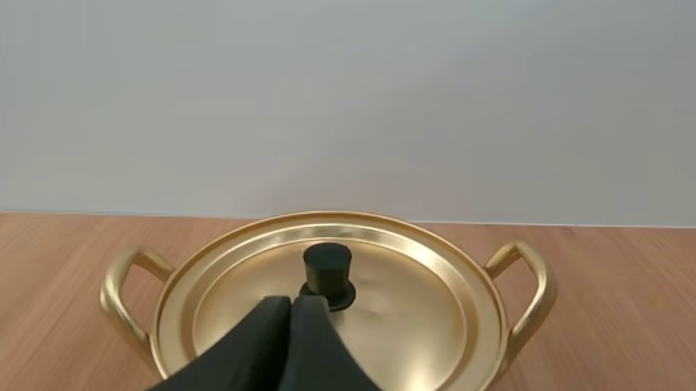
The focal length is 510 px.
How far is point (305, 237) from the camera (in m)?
0.310
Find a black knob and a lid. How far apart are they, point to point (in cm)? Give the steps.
Black knob: at (327, 261), depth ≈ 23.6 cm
Lid: at (420, 317), depth ≈ 24.3 cm
Offset in the image plane ≈ 5.2 cm
Depth offset = 24.3 - 23.6 = 0.7 cm
Total distance = sqrt(offset in the image plane^2 + depth offset^2) = sqrt(5.2^2 + 0.7^2) = 5.2 cm
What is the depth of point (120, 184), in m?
0.430
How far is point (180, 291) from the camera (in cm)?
25.6
